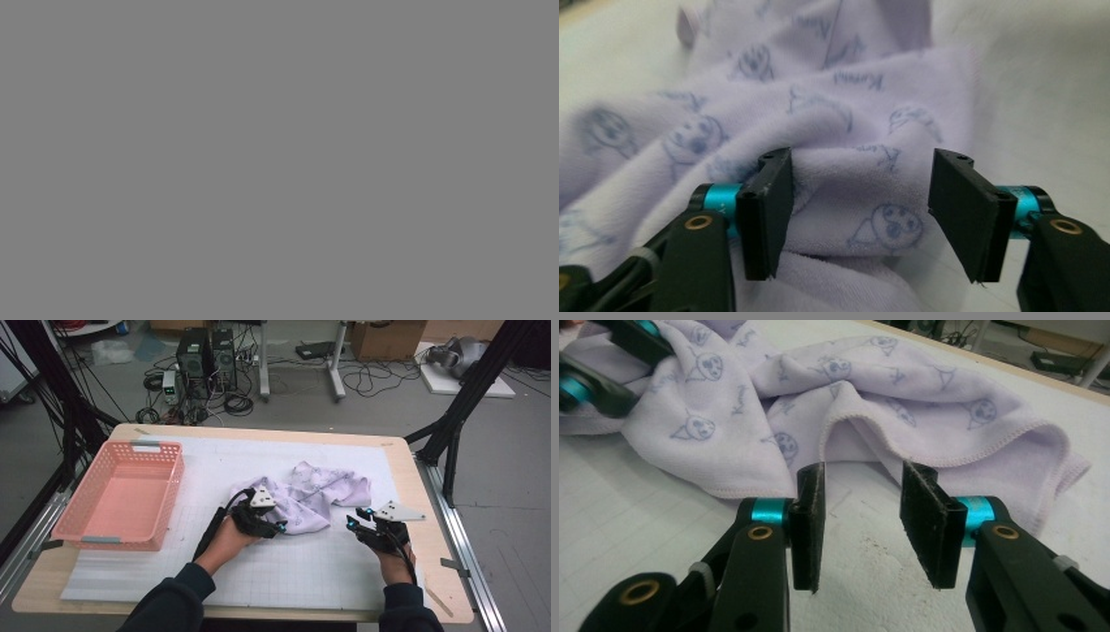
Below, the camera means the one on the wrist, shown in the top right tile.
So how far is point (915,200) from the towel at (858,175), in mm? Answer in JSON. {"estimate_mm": 23}
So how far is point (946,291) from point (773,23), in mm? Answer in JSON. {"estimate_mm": 162}
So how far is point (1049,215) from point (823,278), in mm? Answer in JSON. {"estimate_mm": 66}
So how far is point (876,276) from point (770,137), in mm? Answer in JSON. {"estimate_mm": 62}
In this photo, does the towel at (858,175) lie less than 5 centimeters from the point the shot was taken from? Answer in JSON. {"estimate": false}
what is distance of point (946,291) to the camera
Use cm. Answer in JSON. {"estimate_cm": 12.3}
